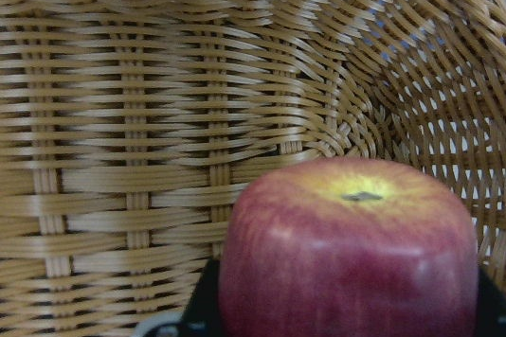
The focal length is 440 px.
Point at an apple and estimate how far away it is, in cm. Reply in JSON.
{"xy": [348, 250], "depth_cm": 13.3}
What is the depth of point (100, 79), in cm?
17.9
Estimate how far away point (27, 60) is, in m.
0.170
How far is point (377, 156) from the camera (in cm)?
21.7
